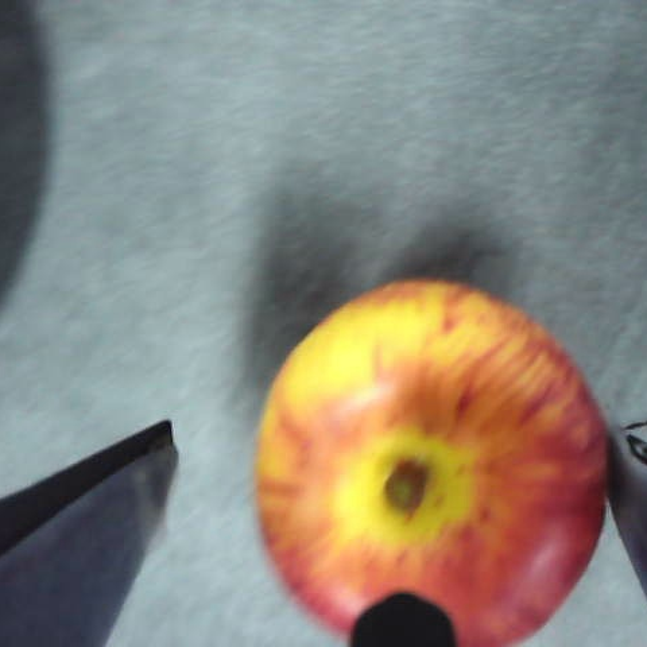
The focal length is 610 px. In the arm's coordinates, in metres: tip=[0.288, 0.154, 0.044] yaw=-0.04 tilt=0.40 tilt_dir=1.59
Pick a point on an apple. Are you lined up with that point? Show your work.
Apple: at (430, 465)
Where the gripper would land: (392, 438)
Gap right in the picture ≈ 0.008 m
Gap up in the picture ≈ -0.001 m
Picture right, in the arm's axes = (cos(yaw), sin(yaw)) = (cos(-0.04), sin(-0.04)) = (0.999, -0.040)
Picture up, in the arm's axes = (-sin(yaw), cos(yaw)) = (0.040, 0.999)
Move = gap right × picture right + gap up × picture up = 0.008 × (0.999, -0.040) + (-0.001) × (0.040, 0.999) = (0.008, -0.001) m
New position = tip + move = (0.288, 0.154) + (0.008, -0.001) = (0.296, 0.153) m
Distance to move = √(0.008² + (-0.001)²) = 0.008 m
Lined up (within 0.02 m)? 0.008 < 0.02, so yes
